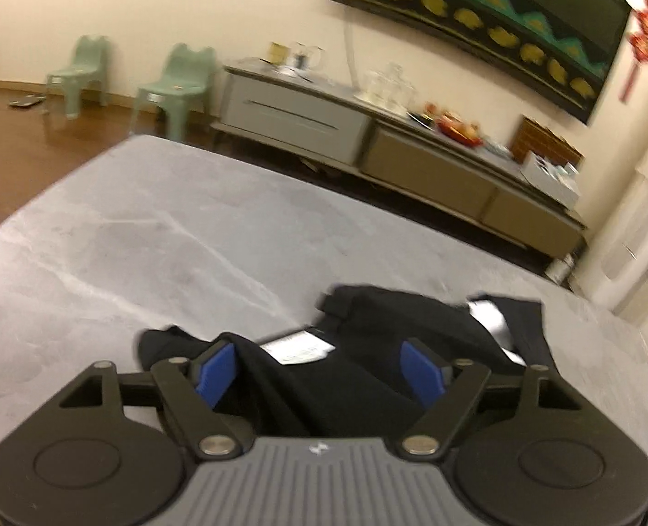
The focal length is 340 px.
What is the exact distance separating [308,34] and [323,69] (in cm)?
20.5

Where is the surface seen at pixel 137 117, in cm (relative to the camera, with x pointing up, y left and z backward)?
(83.6, 106.3, -161.0)

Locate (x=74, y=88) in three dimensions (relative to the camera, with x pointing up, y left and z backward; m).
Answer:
(1.041, 1.480, -1.422)

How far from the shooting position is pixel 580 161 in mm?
1452

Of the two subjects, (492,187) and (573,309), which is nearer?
(573,309)

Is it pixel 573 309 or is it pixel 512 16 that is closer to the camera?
pixel 573 309

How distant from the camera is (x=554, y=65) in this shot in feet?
3.801

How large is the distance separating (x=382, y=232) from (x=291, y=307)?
225 mm

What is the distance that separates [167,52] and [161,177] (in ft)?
5.513

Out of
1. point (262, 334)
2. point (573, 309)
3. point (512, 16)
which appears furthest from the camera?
point (512, 16)

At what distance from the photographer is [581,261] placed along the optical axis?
1650 mm

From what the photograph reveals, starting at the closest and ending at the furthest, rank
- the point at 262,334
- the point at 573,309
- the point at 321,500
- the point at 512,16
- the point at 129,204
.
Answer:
the point at 321,500, the point at 262,334, the point at 129,204, the point at 573,309, the point at 512,16

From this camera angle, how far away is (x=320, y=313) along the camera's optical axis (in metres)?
0.347

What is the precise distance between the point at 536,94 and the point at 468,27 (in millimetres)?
521

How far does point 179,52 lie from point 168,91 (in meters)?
0.328

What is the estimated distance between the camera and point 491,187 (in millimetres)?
1317

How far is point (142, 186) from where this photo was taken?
1.363 ft

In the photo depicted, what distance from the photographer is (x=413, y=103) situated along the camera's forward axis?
1540 mm

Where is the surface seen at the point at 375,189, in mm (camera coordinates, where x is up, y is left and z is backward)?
(353, -247, -1591)

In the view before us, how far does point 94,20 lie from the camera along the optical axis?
1388mm

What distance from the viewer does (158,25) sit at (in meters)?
1.437

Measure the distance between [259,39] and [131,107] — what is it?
3.099ft

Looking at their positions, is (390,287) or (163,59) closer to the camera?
(390,287)
